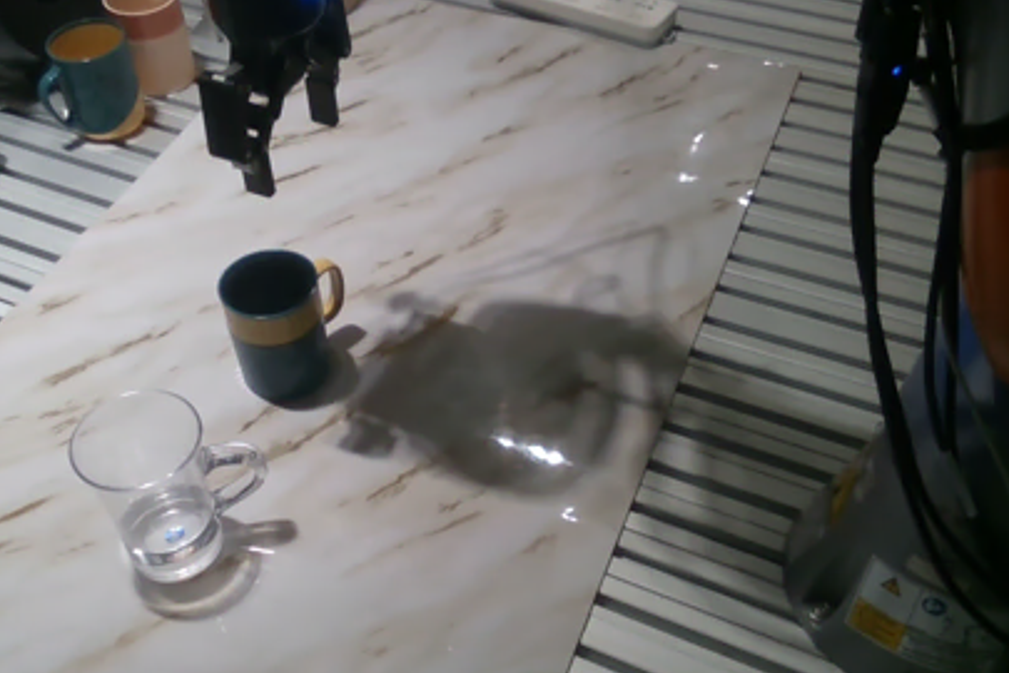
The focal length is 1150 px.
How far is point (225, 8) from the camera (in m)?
0.72
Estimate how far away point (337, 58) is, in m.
0.83
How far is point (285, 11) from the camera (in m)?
0.71
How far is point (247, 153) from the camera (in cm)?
75.5
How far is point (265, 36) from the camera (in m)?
0.72
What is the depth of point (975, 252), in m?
0.51
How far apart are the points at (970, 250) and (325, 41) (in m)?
0.49
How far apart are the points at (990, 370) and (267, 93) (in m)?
0.48
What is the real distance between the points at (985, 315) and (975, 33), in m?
0.12
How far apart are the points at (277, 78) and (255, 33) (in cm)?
3.9
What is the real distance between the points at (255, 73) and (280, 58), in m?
0.02
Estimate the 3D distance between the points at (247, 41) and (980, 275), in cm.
45.5
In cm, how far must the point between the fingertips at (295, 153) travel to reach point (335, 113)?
4.5
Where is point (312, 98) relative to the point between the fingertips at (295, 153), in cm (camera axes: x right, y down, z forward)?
1.1, -4.3, 1.4
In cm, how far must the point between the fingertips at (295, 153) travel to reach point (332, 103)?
4.7
